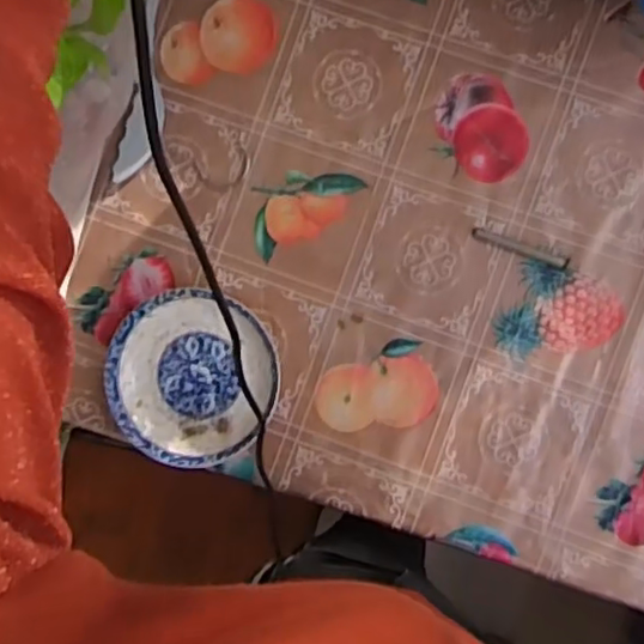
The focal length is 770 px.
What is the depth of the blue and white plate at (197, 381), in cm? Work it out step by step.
Endpoints: (191, 288), (191, 469)
Actual size ≈ 15.8 cm
Size in the image = 469 - 288 = 181 px
Depth = focal length · actual size / size in the image = 770 · 15.8 / 181 = 67.2 cm
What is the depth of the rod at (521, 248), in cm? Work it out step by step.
Endpoints: (471, 231), (569, 265)
Actual size ≈ 9.0 cm
Size in the image = √((569 - 471)² + (265 - 231)²) = 104 px
Depth = focal length · actual size / size in the image = 770 · 9.0 / 104 = 66.6 cm
